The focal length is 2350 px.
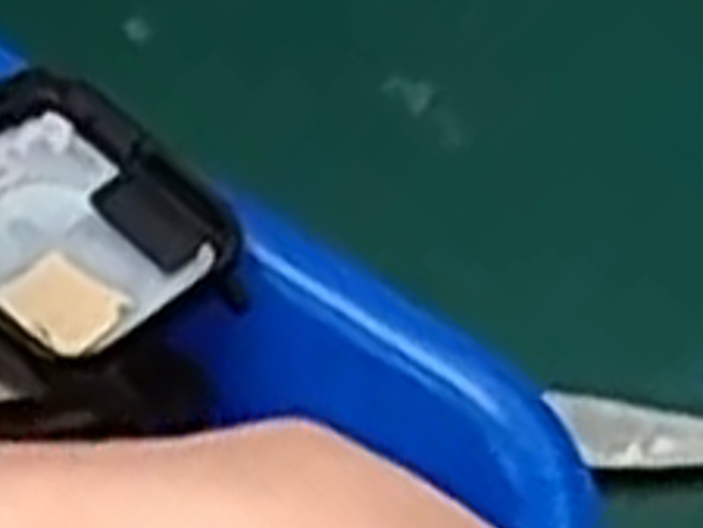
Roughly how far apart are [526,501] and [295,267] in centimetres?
4.4

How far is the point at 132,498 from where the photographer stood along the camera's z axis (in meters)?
0.19

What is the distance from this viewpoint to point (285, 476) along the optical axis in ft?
0.64

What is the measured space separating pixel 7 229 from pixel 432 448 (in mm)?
64

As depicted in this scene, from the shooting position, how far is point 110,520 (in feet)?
0.61

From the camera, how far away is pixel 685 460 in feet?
1.15

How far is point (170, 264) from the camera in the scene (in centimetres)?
31.2

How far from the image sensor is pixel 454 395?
30.9 cm

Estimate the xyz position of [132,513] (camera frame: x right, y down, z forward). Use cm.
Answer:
(-1.7, 2.0, 18.7)

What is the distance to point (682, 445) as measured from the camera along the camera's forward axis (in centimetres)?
35.1

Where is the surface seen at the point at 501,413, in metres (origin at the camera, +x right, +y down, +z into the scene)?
(0.019, 0.019, 0.307)

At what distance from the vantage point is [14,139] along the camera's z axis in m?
0.32

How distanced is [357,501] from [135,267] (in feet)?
0.40

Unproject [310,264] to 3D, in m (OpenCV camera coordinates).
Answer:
(-0.005, 0.000, 0.316)

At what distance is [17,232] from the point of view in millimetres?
314
